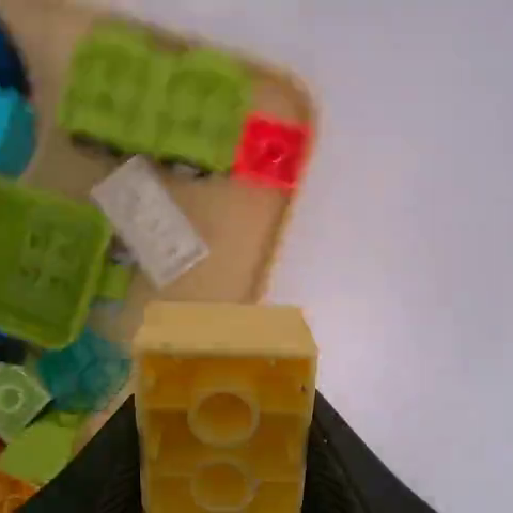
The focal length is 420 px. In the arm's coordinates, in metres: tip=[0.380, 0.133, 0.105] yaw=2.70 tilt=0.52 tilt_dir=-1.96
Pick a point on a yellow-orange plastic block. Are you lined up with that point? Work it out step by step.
Yellow-orange plastic block: at (223, 402)
Going straight down, the gripper lands at: (223, 412)
Gap right in the picture ≈ 0.001 m
Gap up in the picture ≈ 0.008 m
Picture right, in the arm's axes = (cos(yaw), sin(yaw)) = (cos(2.70), sin(2.70)) = (-0.904, 0.427)
Picture up, in the arm's axes = (-sin(yaw), cos(yaw)) = (-0.427, -0.904)
Move = gap right × picture right + gap up × picture up = 0.001 × (-0.904, 0.427) + 0.008 × (-0.427, -0.904) = (-0.004, -0.007) m
Goal = tip + move = (0.380, 0.133) + (-0.004, -0.007) = (0.376, 0.126) m
Distance to move = √((-0.004)² + (-0.007)²) = 0.008 m
Lined up (within 0.02 m)? 0.008 < 0.02, so yes
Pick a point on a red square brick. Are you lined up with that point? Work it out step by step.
Red square brick: at (273, 152)
Going straight down, the gripper lands at: (223, 412)
Gap right in the picture ≈ 0.022 m
Gap up in the picture ≈ 0.097 m
Picture right, in the arm's axes = (cos(yaw), sin(yaw)) = (cos(2.70), sin(2.70)) = (-0.904, 0.427)
Picture up, in the arm's axes = (-sin(yaw), cos(yaw)) = (-0.427, -0.904)
Move = gap right × picture right + gap up × picture up = 0.022 × (-0.904, 0.427) + 0.097 × (-0.427, -0.904) = (-0.061, -0.078) m
Goal = tip + move = (0.380, 0.133) + (-0.061, -0.078) = (0.319, 0.055) m
Distance to move = √((-0.061)² + (-0.078)²) = 0.099 m
Lined up (within 0.02 m)? 0.099 ≥ 0.02, so no
